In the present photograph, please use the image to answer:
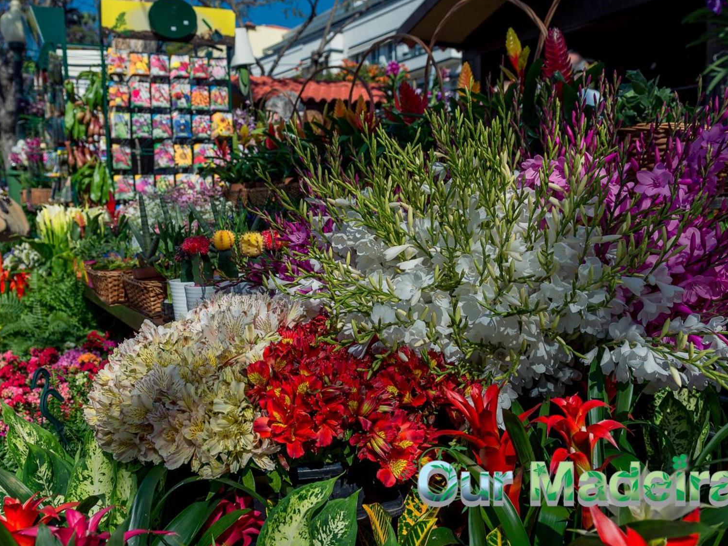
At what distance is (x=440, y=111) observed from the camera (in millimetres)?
1930

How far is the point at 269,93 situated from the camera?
455 cm

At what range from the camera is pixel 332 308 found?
53.4 inches

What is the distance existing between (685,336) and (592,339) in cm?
20

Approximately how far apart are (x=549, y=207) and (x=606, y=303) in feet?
0.69

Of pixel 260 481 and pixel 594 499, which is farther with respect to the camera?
pixel 260 481

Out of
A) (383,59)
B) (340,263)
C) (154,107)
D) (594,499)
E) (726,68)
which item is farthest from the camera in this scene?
(383,59)

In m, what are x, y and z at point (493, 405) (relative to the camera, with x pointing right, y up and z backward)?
(0.24, -0.24, -1.17)

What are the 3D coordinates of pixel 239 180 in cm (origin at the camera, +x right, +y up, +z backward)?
(-71, 53, -350)

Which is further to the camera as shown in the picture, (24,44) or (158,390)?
(24,44)

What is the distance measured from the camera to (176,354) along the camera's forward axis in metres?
1.38

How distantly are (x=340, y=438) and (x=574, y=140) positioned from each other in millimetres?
811

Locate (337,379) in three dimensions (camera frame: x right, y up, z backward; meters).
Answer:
(-0.05, -0.22, -1.27)

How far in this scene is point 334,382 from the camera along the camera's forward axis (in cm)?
126

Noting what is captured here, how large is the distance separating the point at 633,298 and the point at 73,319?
12.5 feet

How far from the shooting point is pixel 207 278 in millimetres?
2366

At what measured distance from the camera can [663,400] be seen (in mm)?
1358

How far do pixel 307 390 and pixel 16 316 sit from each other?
12.1 ft

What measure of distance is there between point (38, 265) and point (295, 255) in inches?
171

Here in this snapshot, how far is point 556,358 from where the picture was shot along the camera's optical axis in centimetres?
133

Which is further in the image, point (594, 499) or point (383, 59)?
point (383, 59)

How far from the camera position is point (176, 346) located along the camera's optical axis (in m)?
1.41

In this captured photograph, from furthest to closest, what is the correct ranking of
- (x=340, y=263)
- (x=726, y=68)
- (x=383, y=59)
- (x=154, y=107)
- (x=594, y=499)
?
(x=383, y=59), (x=154, y=107), (x=726, y=68), (x=340, y=263), (x=594, y=499)
